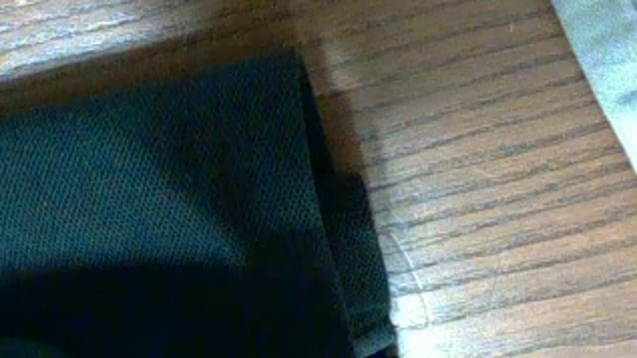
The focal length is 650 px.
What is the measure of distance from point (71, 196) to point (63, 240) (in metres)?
0.010

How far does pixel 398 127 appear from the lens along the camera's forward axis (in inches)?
5.11

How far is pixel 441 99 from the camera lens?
128 millimetres

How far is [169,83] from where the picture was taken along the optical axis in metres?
0.119

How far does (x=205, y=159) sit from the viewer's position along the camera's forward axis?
0.395 feet

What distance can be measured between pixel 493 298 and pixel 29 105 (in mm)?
106

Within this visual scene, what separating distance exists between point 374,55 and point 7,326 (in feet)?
0.311

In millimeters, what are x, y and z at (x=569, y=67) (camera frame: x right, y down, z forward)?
(48, -21, 127)

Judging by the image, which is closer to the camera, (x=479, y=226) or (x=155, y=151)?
(x=155, y=151)

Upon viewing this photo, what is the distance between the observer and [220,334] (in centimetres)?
13.5

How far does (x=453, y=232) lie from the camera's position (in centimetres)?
14.0

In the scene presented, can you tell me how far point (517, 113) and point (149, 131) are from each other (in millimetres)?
71

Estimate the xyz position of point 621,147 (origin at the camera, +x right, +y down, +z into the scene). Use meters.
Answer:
(0.060, -0.006, 0.134)

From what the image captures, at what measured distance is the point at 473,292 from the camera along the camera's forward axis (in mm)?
146

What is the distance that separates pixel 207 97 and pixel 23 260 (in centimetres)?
5.2

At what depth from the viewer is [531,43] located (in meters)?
0.125

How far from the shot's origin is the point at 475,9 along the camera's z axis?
12.1cm

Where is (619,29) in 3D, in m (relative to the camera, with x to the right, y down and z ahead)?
(0.054, -0.027, 0.121)
